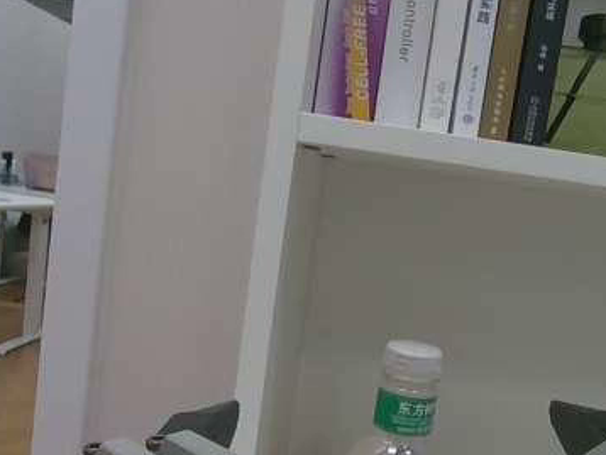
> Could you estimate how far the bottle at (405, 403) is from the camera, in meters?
0.376 m
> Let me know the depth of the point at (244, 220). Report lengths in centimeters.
58.6 cm
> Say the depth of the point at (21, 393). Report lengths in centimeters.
243.1 cm
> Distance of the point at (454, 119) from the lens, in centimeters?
39.2 cm
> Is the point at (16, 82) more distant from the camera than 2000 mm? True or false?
true
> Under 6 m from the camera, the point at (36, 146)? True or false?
true
